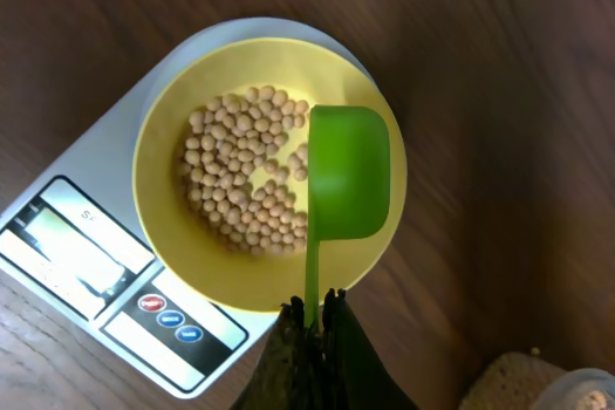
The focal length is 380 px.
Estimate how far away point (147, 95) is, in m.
0.201
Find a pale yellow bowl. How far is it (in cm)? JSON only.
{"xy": [150, 211], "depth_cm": 15.5}
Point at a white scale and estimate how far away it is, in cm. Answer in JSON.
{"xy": [73, 217], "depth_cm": 20.0}
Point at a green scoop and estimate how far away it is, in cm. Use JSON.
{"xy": [346, 170], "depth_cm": 10.6}
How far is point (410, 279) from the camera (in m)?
0.281
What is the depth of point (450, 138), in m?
0.276
